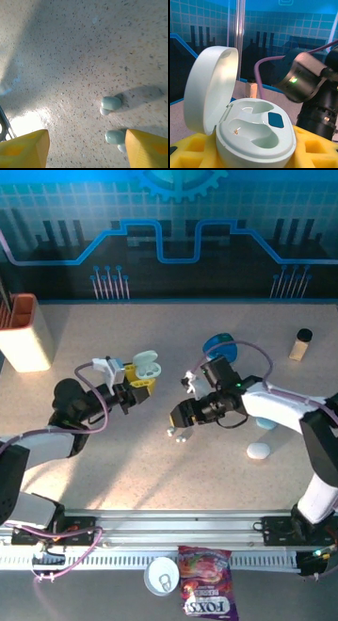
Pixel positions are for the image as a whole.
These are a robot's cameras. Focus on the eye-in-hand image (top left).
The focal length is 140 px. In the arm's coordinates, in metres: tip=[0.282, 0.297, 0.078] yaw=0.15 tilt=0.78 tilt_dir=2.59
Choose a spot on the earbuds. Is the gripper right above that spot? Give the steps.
Earbuds: pixel (111, 103)
Where the gripper would land: (124, 118)
Error right in the picture ~ -0.010 m
Error up in the picture ~ 0.017 m
Picture right, in the arm's axes = (cos(yaw), sin(yaw)) = (cos(0.15), sin(0.15)) = (0.989, 0.149)
Picture up, in the arm's axes = (-sin(yaw), cos(yaw)) = (-0.149, 0.989)
Move = error right * picture right + error up * picture up = -0.010 * (0.989, 0.149) + 0.017 * (-0.149, 0.989) = (-0.012, 0.015) m
New position = tip + move = (0.282, 0.297) + (-0.012, 0.015) = (0.270, 0.312) m
Distance to move = sqrt((-0.012)**2 + 0.015**2) = 0.019 m
Lined up (within 0.02 m)? 0.019 < 0.02, so yes
